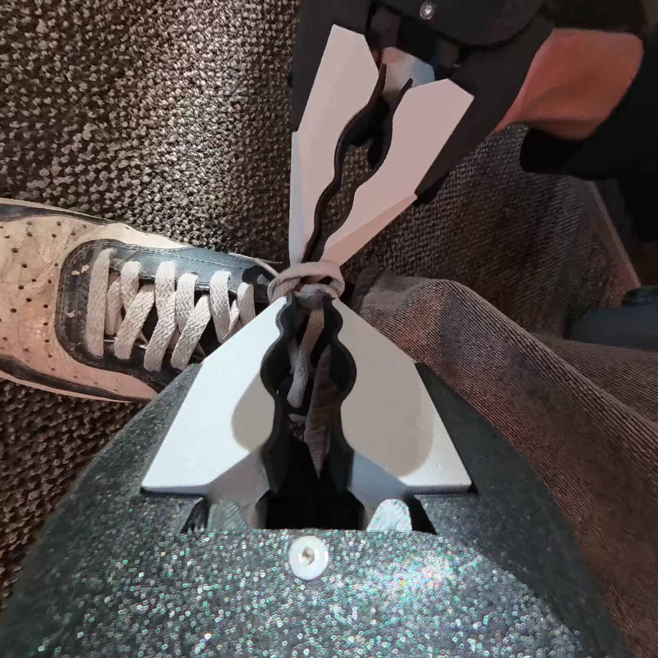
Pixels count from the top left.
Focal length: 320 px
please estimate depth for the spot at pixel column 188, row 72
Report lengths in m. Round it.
Roughly 0.23 m from the viewpoint.
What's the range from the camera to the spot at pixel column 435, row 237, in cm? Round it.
Roughly 38 cm.
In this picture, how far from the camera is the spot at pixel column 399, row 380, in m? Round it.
0.09 m.
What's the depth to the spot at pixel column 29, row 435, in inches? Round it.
Roughly 7 in from the viewpoint.
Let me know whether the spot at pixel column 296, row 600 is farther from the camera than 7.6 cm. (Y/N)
N
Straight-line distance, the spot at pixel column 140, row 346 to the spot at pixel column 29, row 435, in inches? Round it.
About 4 in apart.
